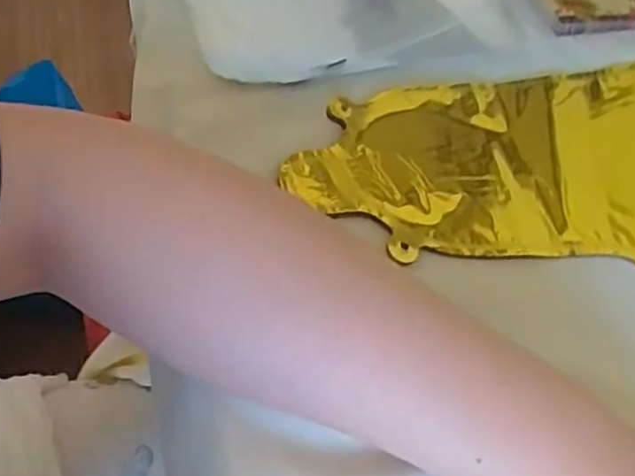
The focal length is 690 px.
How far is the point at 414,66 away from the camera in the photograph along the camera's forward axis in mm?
441

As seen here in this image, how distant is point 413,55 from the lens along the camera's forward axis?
17.59 inches

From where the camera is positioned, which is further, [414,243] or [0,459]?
[0,459]

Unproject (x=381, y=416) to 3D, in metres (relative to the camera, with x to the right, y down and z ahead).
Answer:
(0.021, 0.066, 0.273)

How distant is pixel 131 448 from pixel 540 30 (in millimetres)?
403

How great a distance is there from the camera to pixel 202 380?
293 millimetres

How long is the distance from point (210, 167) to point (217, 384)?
9.1 centimetres

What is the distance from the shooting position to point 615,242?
0.402m

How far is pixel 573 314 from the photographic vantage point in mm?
367

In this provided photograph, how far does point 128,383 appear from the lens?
53.7 centimetres

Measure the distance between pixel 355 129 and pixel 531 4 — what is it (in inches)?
7.36

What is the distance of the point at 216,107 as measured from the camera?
0.384m

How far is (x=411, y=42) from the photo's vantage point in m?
0.455

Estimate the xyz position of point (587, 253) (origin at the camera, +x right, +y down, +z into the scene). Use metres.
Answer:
(0.133, 0.006, 0.392)

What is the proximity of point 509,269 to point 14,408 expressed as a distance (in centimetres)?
35.0

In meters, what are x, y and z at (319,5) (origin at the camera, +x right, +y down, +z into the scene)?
(-0.001, -0.159, 0.473)

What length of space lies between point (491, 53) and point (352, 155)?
0.474ft

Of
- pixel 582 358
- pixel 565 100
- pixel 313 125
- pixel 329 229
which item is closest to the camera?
pixel 329 229

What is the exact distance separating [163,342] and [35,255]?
0.066m

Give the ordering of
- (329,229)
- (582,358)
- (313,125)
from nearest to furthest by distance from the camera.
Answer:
(329,229), (582,358), (313,125)

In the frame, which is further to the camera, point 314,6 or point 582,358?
point 314,6

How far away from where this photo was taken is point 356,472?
294 millimetres

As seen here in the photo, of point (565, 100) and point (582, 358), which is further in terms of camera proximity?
point (565, 100)
